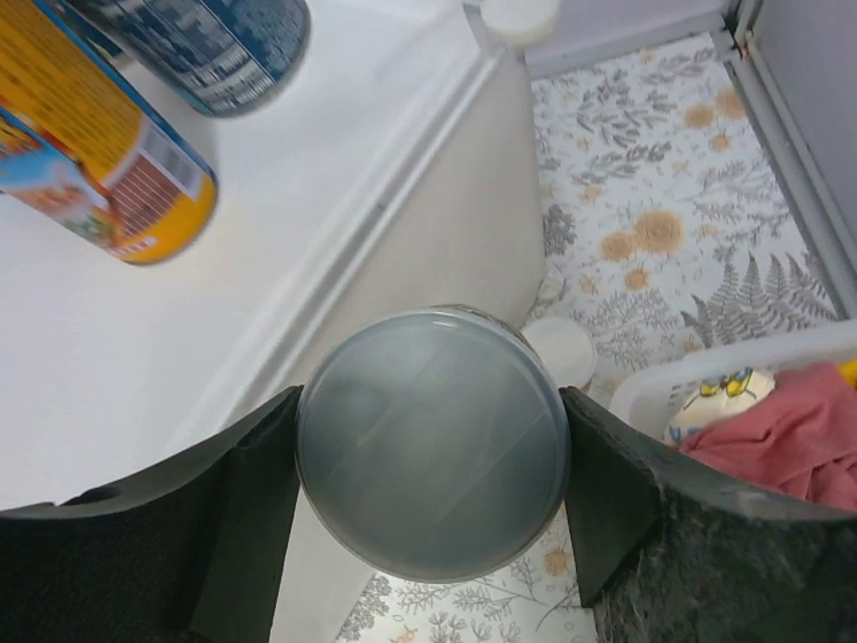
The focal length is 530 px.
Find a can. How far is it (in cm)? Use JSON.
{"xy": [90, 157], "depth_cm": 19.7}
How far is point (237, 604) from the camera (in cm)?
9.0
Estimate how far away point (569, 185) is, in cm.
55.2
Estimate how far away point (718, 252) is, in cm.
49.2
